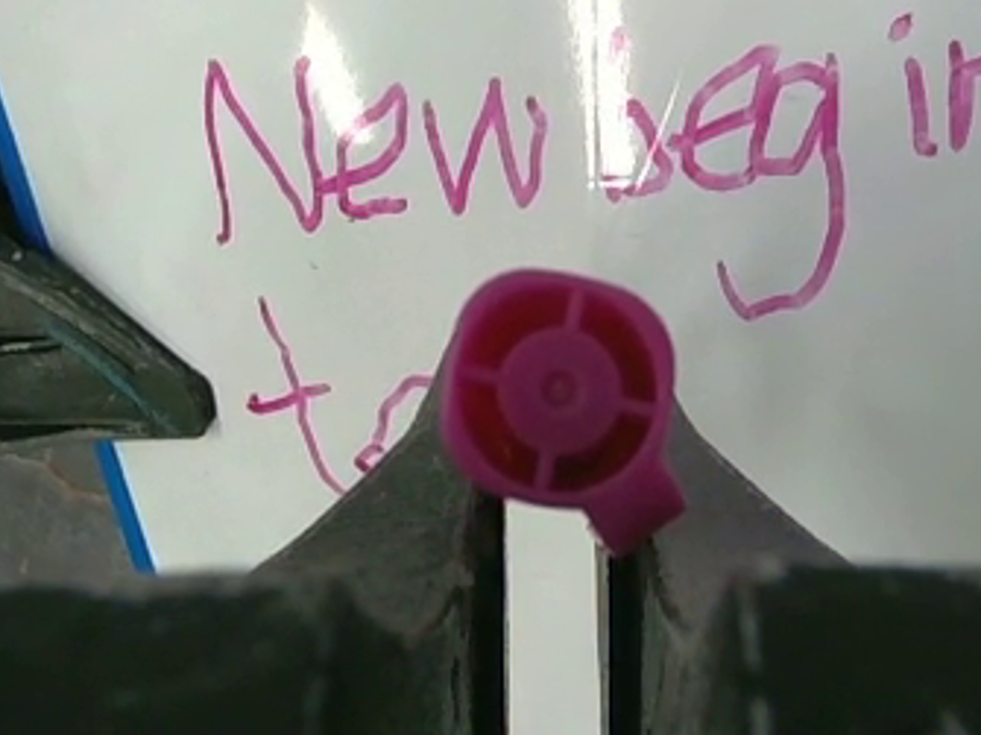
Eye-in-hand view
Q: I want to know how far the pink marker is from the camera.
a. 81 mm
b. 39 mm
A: a
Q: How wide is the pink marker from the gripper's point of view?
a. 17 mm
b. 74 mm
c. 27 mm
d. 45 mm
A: a
